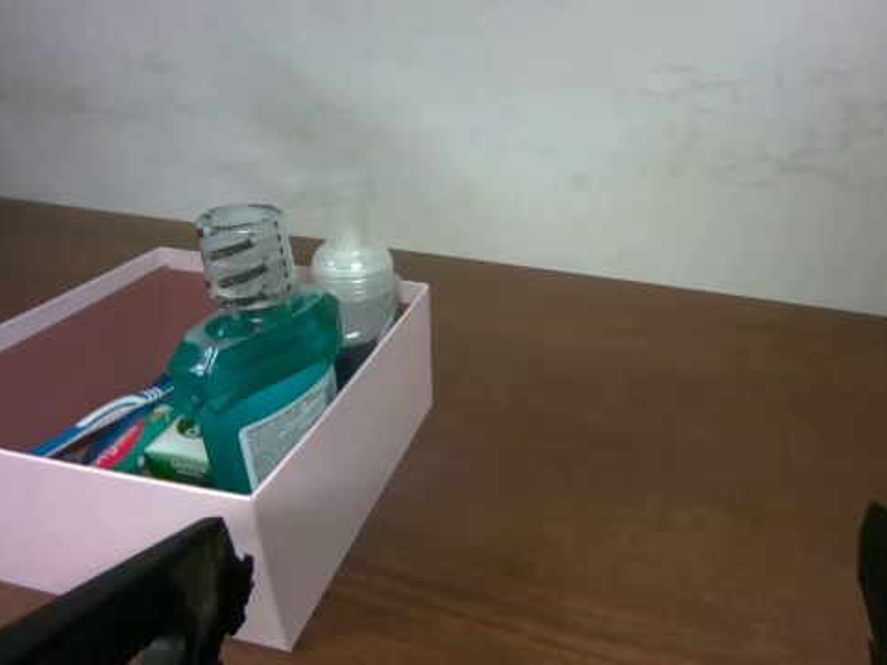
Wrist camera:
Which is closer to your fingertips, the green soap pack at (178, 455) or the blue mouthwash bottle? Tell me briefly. It would be the blue mouthwash bottle.
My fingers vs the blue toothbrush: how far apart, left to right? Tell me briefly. 24.3 centimeters to the left, roughly.
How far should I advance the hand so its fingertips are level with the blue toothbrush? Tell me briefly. About 24.2 centimeters along the axis.
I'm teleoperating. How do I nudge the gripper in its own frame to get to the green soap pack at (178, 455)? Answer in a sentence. Go 18.9 centimeters to the left, 12.5 centimeters down and 19.4 centimeters forward.
